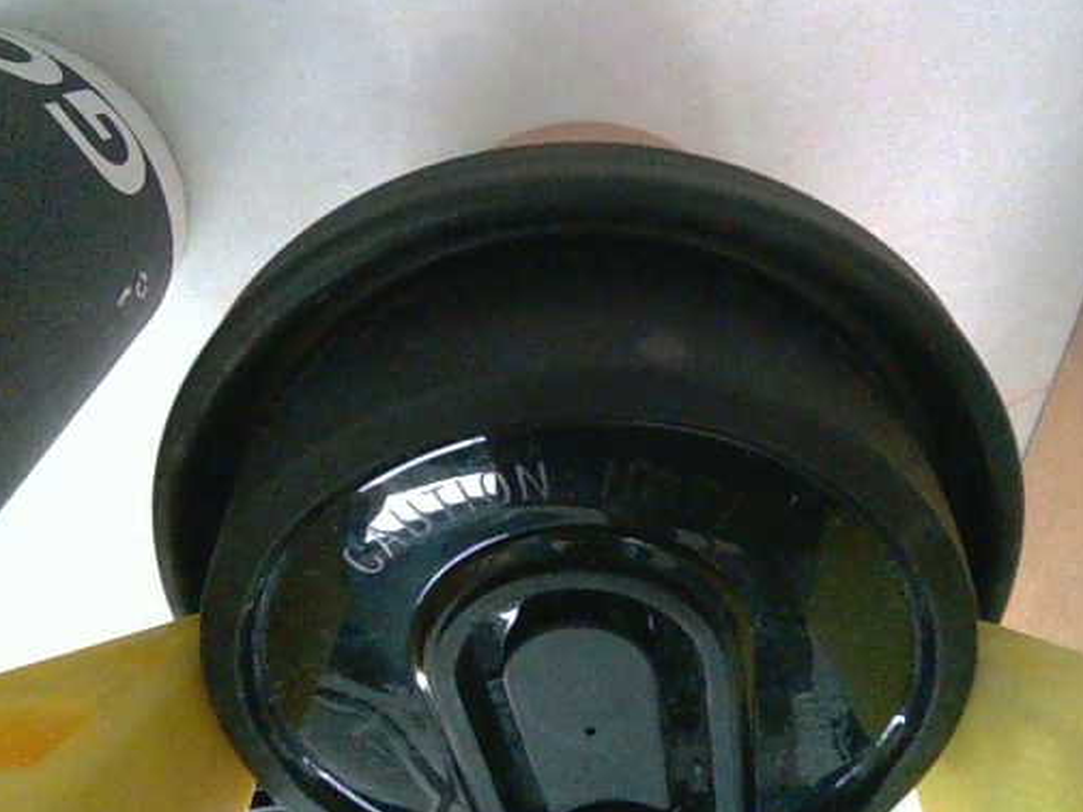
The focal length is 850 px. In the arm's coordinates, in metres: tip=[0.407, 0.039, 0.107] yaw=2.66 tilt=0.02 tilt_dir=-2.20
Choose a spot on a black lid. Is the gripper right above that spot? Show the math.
Black lid: at (600, 548)
Where the gripper would land: (586, 656)
Offset right in the image ≈ 0.001 m
Offset up in the image ≈ 0.026 m
Image right, in the arm's axes = (cos(yaw), sin(yaw)) = (cos(2.66), sin(2.66)) = (-0.886, 0.463)
Image up, in the arm's axes = (-sin(yaw), cos(yaw)) = (-0.463, -0.886)
Move = offset right × image right + offset up × image up = 0.001 × (-0.886, 0.463) + 0.026 × (-0.463, -0.886) = (-0.013, -0.023) m
Target = tip + move = (0.407, 0.039) + (-0.013, -0.023) = (0.394, 0.016) m
Distance to move = √((-0.013)² + (-0.023)²) = 0.026 m
Lined up (within 0.02 m)? 0.026 ≥ 0.02, so no
